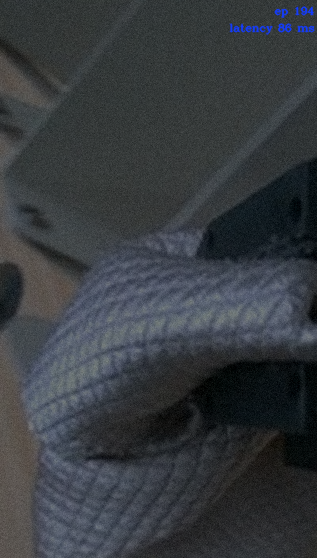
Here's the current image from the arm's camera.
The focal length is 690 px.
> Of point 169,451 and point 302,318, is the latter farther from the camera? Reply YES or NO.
NO
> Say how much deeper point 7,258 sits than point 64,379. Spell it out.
Thirty-six centimetres
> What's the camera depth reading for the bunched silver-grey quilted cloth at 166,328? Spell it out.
Nine centimetres
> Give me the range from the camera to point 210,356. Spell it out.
Nine centimetres
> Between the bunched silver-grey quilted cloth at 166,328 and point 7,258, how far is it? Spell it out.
Thirty-nine centimetres
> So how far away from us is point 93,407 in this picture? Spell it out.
Nine centimetres
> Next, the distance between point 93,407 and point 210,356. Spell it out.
Two centimetres
